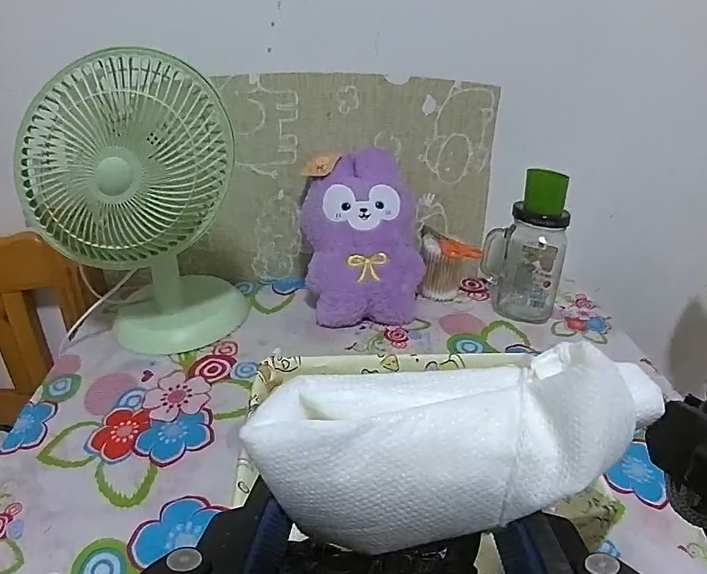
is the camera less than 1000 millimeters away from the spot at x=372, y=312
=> yes
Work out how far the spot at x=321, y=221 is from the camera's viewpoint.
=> about 562 millimeters
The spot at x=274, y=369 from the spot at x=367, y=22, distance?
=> about 462 millimeters
